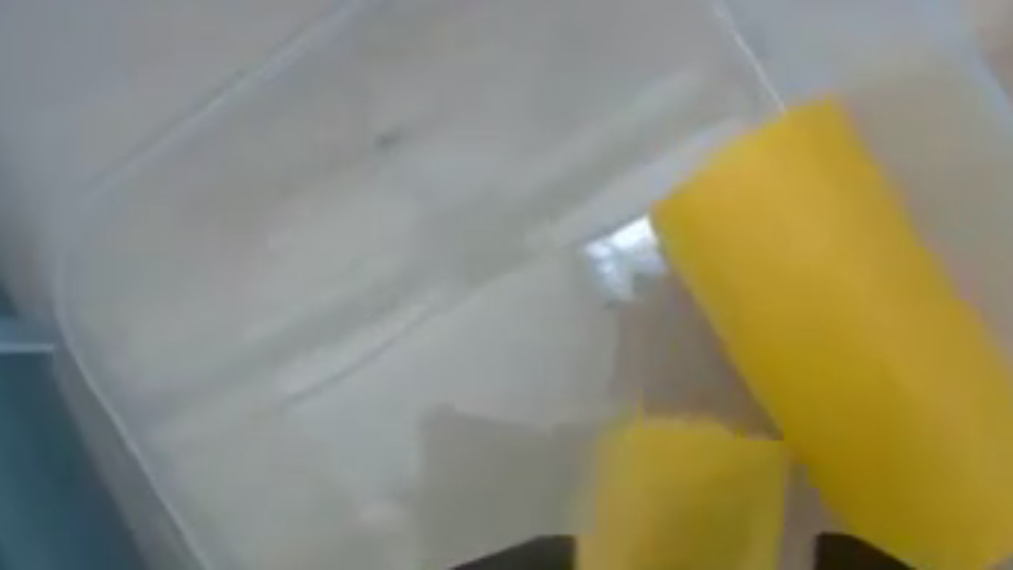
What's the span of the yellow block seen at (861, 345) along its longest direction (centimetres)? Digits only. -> 6.0
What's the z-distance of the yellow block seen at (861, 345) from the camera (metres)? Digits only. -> 0.118
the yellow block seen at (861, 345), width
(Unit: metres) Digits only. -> 0.027
